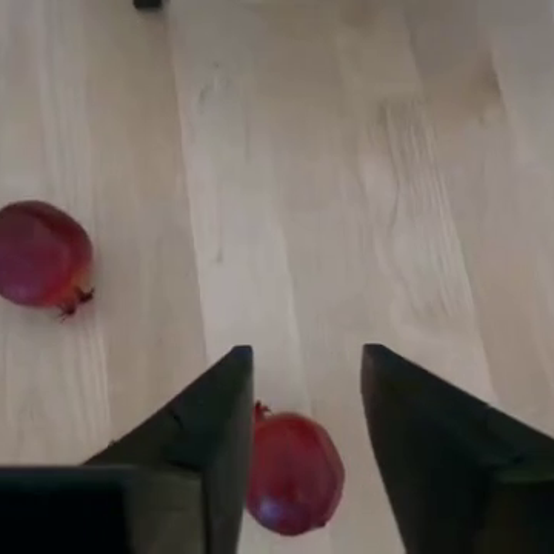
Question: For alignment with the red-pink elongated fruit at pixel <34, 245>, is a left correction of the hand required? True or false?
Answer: true

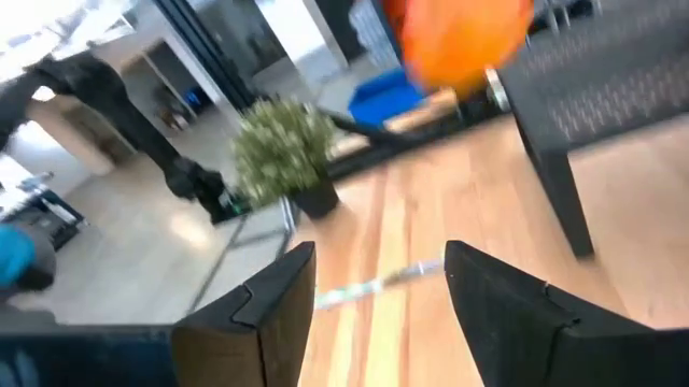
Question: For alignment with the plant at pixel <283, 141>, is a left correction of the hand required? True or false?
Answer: true

